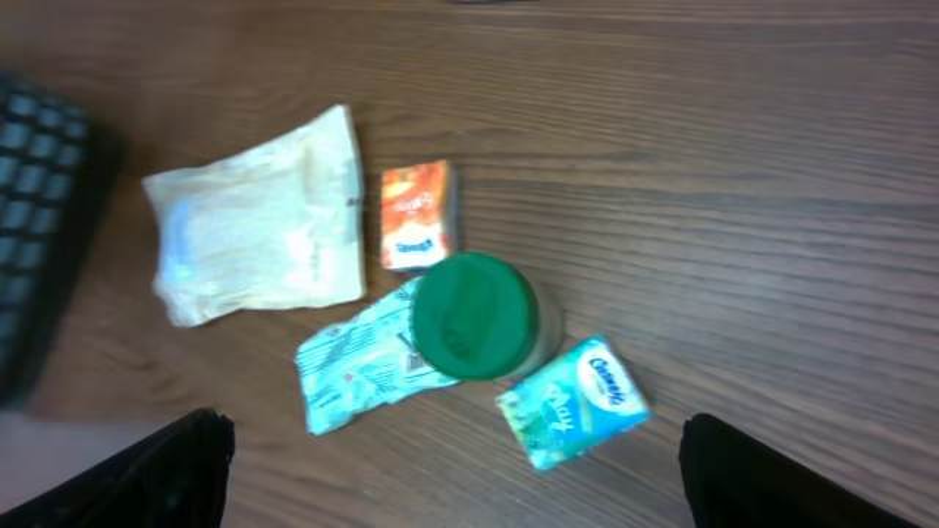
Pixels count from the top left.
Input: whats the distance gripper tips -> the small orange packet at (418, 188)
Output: 26 centimetres
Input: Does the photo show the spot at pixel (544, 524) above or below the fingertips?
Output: below
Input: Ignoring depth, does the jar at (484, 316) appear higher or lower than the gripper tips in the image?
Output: higher
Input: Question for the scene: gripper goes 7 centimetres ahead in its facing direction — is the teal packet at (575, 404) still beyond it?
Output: yes
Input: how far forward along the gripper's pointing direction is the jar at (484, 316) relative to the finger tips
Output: 14 centimetres
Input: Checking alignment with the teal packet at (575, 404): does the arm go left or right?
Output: right
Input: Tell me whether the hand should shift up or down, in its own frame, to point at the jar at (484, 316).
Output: down
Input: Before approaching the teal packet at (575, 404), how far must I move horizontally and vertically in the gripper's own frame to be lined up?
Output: right by 6 centimetres, then down by 11 centimetres
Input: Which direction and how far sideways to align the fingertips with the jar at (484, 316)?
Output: right by 1 centimetre
